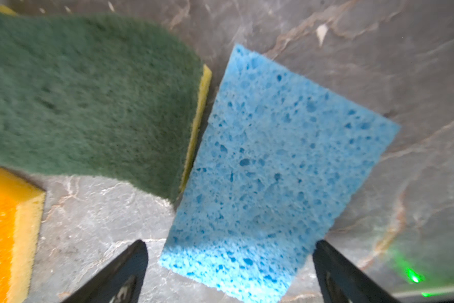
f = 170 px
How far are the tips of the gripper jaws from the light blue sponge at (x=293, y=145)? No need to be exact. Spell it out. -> Six centimetres.
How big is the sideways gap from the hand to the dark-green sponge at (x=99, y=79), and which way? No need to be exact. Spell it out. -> Left five centimetres.
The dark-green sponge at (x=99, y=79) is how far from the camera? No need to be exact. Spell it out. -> Seven centimetres.
